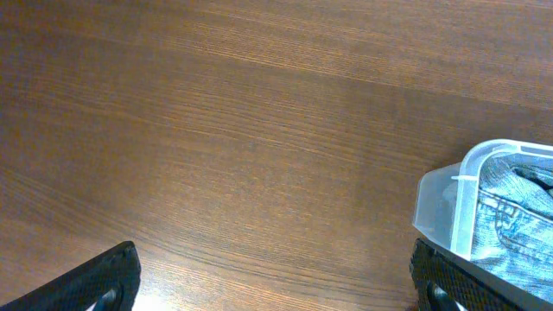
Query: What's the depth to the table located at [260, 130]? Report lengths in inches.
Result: 14.4 inches.
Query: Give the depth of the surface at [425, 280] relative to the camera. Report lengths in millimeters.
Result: 87 millimeters.
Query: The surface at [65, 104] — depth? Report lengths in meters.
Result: 0.404 meters.
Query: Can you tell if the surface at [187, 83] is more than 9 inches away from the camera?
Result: Yes.
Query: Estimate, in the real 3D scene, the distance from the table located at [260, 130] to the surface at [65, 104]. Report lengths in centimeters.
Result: 29.2 centimeters.
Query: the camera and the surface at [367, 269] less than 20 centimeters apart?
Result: No.
